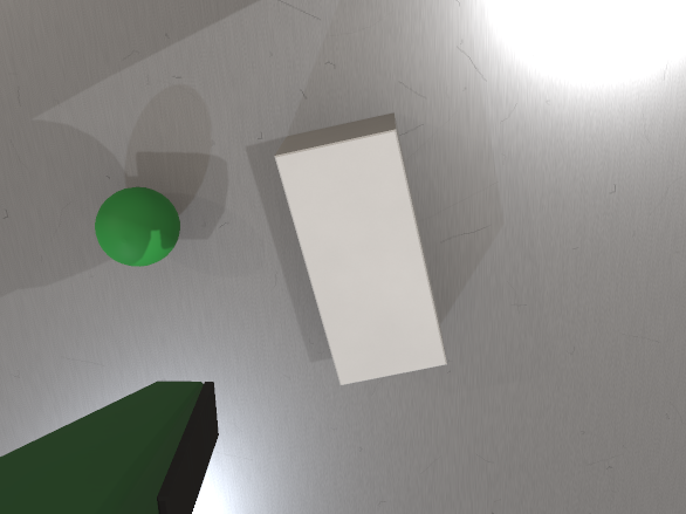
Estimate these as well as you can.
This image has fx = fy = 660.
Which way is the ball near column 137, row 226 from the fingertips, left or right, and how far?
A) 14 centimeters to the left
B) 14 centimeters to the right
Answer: A) 14 centimeters to the left
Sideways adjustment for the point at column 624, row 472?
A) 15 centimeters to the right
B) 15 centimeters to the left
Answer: A) 15 centimeters to the right
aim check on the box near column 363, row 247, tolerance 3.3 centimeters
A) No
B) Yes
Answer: A) No
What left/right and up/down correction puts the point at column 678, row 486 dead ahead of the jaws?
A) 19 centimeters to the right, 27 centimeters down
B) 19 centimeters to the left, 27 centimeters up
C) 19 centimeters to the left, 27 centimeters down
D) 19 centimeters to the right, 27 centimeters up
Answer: A) 19 centimeters to the right, 27 centimeters down
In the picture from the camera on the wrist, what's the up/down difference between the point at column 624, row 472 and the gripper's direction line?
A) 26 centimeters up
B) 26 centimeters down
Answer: B) 26 centimeters down
